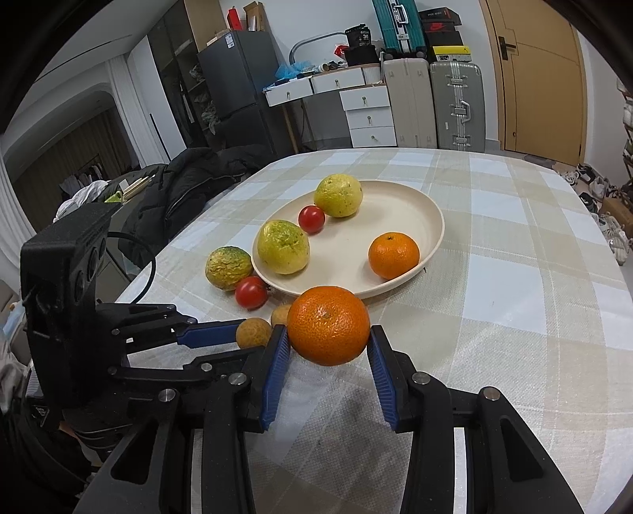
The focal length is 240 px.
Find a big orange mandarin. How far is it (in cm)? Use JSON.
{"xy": [328, 325], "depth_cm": 11.2}
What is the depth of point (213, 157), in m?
0.835
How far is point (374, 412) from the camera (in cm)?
14.0
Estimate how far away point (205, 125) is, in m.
2.386
